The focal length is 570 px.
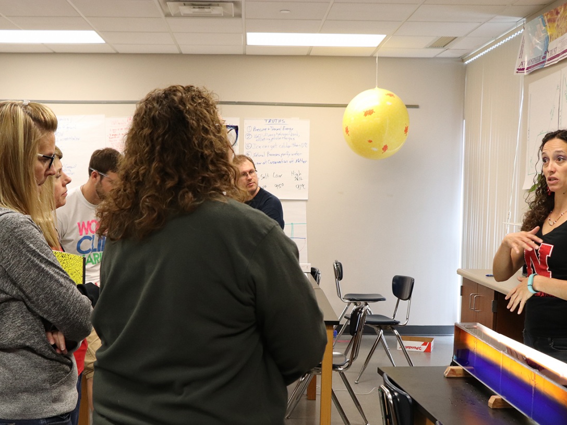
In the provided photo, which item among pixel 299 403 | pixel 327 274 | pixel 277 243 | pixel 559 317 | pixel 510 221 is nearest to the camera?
pixel 277 243

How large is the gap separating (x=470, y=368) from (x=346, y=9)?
9.88 ft

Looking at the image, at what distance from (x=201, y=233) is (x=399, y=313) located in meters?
4.87

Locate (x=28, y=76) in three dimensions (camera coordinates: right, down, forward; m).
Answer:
(-2.41, -1.29, 5.27)

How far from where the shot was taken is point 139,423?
1.07 meters

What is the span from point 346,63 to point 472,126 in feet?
4.30

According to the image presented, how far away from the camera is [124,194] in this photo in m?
1.13

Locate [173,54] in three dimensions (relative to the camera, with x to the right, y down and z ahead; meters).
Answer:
(-1.04, -1.50, 5.36)

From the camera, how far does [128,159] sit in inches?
45.4

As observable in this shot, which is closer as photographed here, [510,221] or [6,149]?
[6,149]

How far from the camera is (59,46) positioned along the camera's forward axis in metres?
5.00

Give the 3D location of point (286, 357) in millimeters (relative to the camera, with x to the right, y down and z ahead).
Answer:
(6, 285, 1121)

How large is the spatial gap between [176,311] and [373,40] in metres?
4.31

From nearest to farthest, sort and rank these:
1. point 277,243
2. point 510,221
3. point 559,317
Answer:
point 277,243, point 559,317, point 510,221

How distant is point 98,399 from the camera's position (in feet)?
3.75

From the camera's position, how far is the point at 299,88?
17.9 ft

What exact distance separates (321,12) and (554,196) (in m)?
2.46

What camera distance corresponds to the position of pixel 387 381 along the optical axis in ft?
5.82

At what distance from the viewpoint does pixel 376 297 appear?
15.6 feet

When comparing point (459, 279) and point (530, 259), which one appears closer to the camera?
point (530, 259)

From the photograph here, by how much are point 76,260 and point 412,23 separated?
368 centimetres

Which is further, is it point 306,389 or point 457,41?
point 457,41

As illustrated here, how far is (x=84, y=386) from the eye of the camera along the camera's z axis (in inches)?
111
